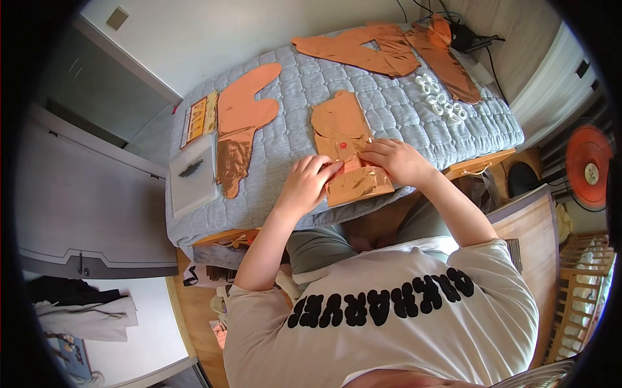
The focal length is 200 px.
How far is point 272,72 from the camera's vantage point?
522mm

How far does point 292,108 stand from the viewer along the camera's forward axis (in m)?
0.47

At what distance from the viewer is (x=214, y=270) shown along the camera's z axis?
43.08 inches

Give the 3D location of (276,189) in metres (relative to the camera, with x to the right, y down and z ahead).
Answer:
(-0.095, -0.028, 0.444)

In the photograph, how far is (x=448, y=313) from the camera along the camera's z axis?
0.582ft

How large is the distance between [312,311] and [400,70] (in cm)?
60.0

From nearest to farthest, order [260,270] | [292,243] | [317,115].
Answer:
1. [260,270]
2. [317,115]
3. [292,243]

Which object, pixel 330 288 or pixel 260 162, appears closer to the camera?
pixel 330 288

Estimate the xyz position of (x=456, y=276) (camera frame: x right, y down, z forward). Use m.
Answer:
(0.211, 0.115, 0.233)

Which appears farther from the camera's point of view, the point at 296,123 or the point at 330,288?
the point at 296,123

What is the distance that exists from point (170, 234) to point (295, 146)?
48.3 centimetres

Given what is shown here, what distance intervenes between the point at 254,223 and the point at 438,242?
0.52m

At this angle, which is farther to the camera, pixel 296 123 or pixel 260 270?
pixel 296 123

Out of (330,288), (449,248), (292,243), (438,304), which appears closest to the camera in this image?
(438,304)

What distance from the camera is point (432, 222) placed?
0.55m

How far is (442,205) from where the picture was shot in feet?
1.10

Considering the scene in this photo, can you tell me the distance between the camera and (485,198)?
0.78 meters

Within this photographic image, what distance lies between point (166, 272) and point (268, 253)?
4.780 ft

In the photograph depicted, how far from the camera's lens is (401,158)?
1.120ft

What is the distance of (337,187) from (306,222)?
0.21 metres

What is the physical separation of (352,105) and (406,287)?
40.1cm

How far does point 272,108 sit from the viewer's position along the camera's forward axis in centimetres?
48.7

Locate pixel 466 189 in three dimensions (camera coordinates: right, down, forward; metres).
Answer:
(0.792, -0.067, 0.849)
